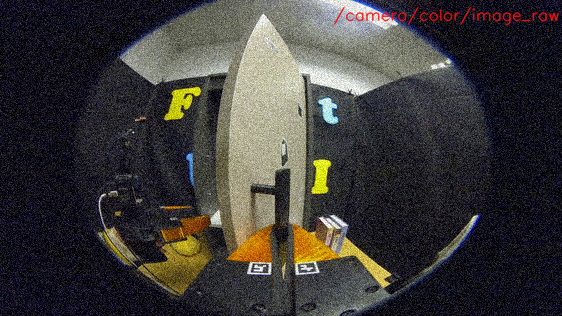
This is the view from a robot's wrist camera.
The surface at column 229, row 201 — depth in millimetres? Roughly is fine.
88 mm

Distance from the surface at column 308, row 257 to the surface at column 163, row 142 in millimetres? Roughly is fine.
886 mm

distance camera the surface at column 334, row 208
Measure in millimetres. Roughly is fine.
647 mm

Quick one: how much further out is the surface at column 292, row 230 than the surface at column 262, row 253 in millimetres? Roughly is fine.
33 mm

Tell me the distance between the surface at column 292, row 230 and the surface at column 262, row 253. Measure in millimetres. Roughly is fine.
39 mm

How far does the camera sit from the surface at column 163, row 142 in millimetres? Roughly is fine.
591 mm

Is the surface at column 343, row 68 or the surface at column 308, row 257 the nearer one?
The surface at column 308, row 257

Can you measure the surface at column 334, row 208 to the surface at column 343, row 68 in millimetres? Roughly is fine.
1056 mm

